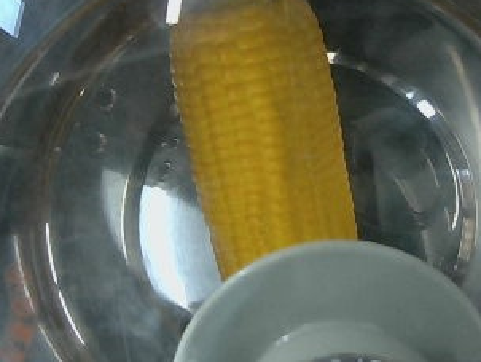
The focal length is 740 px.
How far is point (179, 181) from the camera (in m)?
0.27
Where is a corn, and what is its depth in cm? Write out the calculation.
Pixel: (252, 78)
Endpoints: (188, 144), (337, 111)
Span in the image = sqrt((337 - 188)**2 + (144 - 111)**2) = 153 px
Actual span ~ 4.8 cm
Depth = focal length * actual span / span in the image = 740 * 4.8 / 153 = 23.2 cm
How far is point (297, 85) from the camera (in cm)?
22.1
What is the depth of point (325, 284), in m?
0.15
